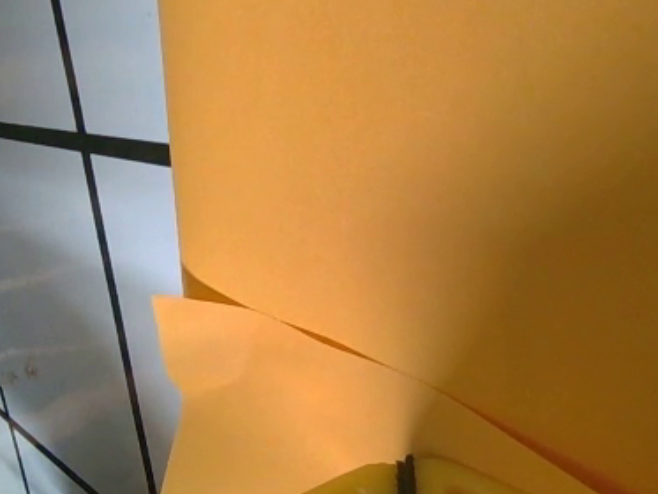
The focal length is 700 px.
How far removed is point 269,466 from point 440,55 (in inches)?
3.00

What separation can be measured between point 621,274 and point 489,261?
0.015 metres

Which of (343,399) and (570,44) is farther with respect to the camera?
(343,399)

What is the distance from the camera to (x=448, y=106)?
0.073 metres

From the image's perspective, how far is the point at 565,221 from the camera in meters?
0.067

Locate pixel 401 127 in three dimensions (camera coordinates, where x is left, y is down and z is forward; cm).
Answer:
(-0.8, -1.4, 7.9)

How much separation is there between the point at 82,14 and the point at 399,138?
0.250ft

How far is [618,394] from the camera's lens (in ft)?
0.224

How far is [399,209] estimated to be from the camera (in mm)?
83

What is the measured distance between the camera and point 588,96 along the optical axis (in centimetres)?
6.1

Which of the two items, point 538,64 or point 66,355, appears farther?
point 66,355

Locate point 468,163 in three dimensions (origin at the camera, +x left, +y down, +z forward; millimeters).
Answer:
(-15, -9, 73)

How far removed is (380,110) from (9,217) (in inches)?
5.41

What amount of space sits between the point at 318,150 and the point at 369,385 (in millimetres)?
33

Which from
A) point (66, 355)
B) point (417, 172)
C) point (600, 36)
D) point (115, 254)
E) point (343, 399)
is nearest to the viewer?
point (600, 36)

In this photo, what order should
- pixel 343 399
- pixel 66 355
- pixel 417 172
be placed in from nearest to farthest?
pixel 417 172 → pixel 343 399 → pixel 66 355

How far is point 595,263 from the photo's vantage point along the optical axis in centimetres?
6.6

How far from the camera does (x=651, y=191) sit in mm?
60

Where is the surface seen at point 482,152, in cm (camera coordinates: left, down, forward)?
(-1.6, -1.0, 7.2)

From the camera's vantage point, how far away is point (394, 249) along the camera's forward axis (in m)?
0.085

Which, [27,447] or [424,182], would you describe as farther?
[27,447]

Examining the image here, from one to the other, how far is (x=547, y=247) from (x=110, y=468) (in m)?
0.149

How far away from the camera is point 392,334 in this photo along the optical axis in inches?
3.54
